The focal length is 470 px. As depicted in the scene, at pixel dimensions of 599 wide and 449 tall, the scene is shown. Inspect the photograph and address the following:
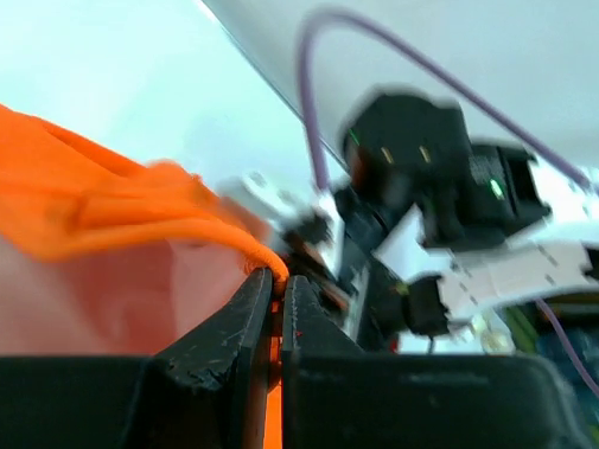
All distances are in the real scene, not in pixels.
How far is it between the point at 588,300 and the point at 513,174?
13.851 ft

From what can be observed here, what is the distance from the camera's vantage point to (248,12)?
737 millimetres

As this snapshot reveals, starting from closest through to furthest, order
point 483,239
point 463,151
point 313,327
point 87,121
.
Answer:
point 313,327 → point 463,151 → point 483,239 → point 87,121

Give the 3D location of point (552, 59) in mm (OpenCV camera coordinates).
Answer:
(367, -239, 674)

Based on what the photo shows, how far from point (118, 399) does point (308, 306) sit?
77 mm

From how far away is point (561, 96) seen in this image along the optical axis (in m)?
0.709

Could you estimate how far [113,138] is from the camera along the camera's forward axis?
49.6 cm

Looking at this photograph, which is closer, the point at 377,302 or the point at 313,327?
the point at 313,327

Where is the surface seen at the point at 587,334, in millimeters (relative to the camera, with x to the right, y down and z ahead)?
(2343, 898, 3752)

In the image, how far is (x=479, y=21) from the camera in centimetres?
66.3

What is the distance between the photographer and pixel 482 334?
104.5cm

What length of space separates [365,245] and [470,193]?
81mm

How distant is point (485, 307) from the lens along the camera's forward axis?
0.595 meters

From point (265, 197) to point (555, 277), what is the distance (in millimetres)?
426

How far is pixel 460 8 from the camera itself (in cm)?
65.7

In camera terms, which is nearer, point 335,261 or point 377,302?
point 335,261

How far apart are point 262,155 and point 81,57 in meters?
0.267

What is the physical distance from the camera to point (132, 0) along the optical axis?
0.579 meters

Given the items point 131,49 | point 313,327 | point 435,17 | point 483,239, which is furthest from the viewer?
point 435,17

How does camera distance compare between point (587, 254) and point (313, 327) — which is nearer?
point (313, 327)

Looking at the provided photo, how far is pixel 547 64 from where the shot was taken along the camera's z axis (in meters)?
0.681

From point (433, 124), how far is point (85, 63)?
40.2 cm

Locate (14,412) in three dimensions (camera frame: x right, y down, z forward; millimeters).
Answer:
(-19, 13, 31)
